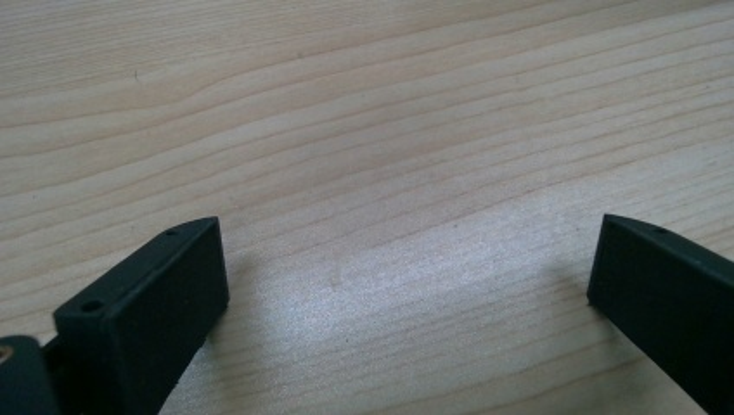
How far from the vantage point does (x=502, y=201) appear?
0.393ft

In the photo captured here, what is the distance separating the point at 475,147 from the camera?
0.423ft

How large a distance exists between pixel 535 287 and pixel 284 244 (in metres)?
0.075

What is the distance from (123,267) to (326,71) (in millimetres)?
105

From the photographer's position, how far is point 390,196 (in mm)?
121

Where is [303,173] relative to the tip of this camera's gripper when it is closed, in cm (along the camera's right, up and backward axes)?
(-3.1, 1.9, -1.1)

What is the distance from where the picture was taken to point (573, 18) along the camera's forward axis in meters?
0.157

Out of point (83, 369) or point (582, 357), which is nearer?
point (83, 369)

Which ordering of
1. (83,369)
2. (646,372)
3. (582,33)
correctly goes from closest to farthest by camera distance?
(83,369)
(646,372)
(582,33)

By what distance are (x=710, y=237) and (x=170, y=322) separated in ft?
0.487

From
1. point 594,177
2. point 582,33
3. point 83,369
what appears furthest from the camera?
point 582,33

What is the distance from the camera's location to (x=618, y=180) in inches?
4.82

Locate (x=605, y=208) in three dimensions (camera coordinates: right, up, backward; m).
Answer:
(0.075, 0.000, -0.118)

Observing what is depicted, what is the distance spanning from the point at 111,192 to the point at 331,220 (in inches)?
2.89

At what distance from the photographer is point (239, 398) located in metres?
0.097

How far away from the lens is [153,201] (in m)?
0.121

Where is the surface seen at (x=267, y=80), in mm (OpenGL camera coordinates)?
(-38, 49, -144)

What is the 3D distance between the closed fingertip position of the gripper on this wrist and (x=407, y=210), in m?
0.009

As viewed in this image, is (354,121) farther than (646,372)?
Yes

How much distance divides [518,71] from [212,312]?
135 mm

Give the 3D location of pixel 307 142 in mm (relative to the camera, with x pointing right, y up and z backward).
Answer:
(-21, 23, -131)

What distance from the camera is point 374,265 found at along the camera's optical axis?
111 millimetres

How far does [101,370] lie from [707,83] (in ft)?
0.653

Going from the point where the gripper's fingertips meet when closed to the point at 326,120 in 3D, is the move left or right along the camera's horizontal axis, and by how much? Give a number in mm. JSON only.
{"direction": "left", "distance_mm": 24}

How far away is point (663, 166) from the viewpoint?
0.124 meters

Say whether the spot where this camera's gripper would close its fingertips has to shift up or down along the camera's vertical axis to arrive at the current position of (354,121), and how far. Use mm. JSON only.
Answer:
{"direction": "up", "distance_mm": 38}

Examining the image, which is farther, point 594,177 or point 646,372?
point 594,177
